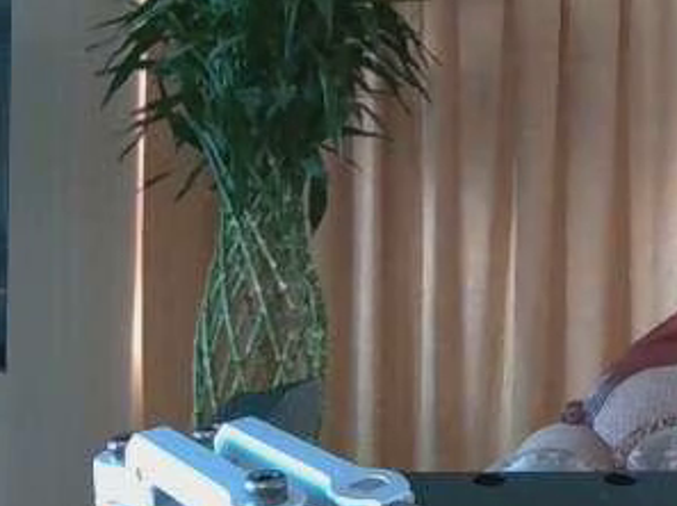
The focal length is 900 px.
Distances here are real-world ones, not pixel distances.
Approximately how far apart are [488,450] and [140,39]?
146.4 cm

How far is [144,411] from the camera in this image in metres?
2.936

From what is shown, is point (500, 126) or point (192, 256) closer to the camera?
point (500, 126)

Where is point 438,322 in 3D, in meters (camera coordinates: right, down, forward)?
(0.297, 0.203, 2.640)

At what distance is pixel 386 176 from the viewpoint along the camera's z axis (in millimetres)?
2701

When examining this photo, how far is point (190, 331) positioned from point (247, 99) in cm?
113.0

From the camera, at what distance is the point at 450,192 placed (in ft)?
8.607

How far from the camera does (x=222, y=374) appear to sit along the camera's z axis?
207.6 cm

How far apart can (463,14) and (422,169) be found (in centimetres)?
47.3

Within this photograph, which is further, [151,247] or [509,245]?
[151,247]

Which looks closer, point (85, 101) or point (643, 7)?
point (643, 7)

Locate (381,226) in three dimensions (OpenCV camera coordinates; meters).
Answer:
(0.134, -0.079, 2.710)

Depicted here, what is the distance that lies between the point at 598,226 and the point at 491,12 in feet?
2.289

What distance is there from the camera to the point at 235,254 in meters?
2.079

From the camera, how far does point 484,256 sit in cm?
259.5

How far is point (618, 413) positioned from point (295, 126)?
0.935m

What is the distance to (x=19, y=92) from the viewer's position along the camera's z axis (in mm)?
2535

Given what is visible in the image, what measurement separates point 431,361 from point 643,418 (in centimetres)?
96.2

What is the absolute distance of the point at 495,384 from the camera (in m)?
2.614

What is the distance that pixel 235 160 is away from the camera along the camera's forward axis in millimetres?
2062

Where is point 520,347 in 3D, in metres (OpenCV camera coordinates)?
(0.527, 0.274, 2.570)
